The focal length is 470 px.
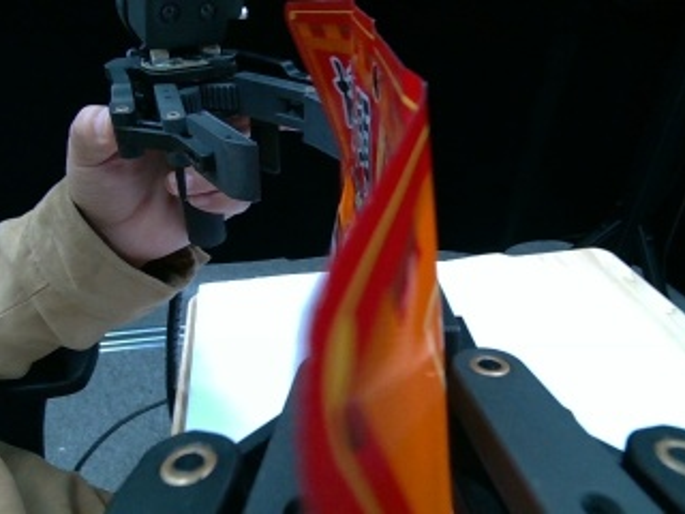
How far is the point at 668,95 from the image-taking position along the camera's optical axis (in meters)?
1.271

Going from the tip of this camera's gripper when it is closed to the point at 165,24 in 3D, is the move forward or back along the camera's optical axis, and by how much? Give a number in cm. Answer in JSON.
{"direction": "forward", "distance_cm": 11.1}

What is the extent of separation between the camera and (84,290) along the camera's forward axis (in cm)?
31.7

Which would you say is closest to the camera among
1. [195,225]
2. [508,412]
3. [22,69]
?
[508,412]

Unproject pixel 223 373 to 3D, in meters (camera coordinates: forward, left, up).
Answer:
(0.451, 0.115, -0.113)

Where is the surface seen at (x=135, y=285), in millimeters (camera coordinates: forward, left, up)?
(319, 141, -20)

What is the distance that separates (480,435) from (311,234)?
131.3 centimetres

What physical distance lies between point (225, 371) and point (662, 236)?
4.971ft

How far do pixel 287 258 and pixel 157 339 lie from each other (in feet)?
1.502

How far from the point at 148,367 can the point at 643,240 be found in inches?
60.65

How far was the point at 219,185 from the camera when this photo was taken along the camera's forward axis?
0.590 ft

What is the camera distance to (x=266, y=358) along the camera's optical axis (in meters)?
0.467

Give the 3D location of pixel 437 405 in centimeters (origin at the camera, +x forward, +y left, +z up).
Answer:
(6.5, -1.3, -2.1)

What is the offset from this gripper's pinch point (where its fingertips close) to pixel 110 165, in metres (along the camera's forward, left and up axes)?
(0.142, 0.137, 0.056)

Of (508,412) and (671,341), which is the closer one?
(508,412)

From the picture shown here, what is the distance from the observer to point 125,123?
19.1 centimetres

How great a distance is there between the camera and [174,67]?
0.224 meters

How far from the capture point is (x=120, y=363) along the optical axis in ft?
4.289

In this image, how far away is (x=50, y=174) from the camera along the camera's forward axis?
1100mm

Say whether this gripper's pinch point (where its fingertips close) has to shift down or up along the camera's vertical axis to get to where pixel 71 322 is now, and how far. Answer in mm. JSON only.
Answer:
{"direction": "down", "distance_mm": 42}

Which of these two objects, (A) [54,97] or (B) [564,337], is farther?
(A) [54,97]

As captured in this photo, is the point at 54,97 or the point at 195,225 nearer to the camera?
the point at 195,225

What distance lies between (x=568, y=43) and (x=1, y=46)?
1.333 meters

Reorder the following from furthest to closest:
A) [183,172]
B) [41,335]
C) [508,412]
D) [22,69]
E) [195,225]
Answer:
[22,69], [41,335], [195,225], [183,172], [508,412]

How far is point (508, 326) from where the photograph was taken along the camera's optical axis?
0.514m

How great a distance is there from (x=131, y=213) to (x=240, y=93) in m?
0.109

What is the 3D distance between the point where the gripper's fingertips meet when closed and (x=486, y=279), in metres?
0.504
